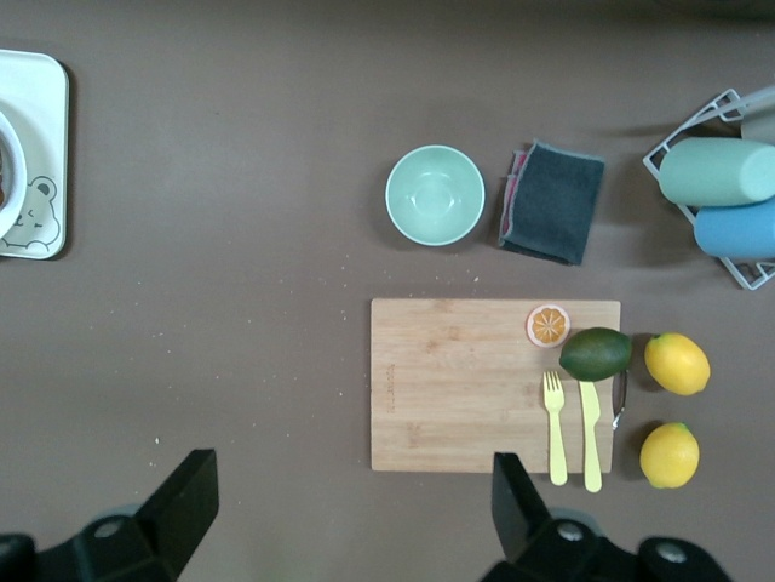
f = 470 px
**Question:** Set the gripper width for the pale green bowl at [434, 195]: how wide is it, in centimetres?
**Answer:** Maybe 12.1 centimetres.

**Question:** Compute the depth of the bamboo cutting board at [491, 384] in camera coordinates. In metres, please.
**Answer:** The depth is 0.628 metres.

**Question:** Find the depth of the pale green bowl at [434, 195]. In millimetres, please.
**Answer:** The pale green bowl at [434, 195] sits about 605 millimetres away.

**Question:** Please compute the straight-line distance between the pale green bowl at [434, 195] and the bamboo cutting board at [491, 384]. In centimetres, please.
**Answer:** Around 26.1 centimetres, point to point.

